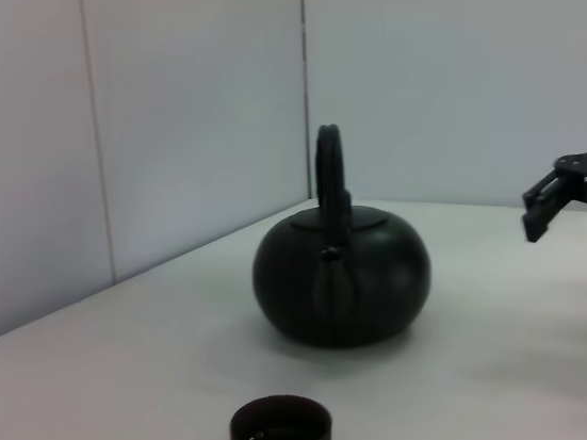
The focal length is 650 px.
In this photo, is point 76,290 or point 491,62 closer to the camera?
point 76,290

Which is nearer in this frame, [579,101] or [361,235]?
[361,235]

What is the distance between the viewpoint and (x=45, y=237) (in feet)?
1.899

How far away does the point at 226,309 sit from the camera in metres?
0.558

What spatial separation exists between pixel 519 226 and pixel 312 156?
0.334 meters

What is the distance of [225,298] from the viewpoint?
58.6 cm

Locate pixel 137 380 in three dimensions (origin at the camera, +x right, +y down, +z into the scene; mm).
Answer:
(-105, 109, 438)

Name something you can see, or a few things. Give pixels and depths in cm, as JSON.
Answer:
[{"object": "teapot", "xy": [341, 280], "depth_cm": 39.6}, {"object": "teacup", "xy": [280, 434], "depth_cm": 33.0}]

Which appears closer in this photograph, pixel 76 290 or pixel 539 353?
pixel 539 353

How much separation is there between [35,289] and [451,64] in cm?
57.3

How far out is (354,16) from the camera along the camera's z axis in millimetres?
889

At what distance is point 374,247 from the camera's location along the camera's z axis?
0.435 m

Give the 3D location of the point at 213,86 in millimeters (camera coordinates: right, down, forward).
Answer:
(-94, -157, 764)

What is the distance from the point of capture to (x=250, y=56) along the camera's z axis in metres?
0.822

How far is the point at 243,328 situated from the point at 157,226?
234 mm

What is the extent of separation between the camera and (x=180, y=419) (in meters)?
0.386

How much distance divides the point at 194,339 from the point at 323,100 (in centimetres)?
53.2

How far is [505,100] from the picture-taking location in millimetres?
829
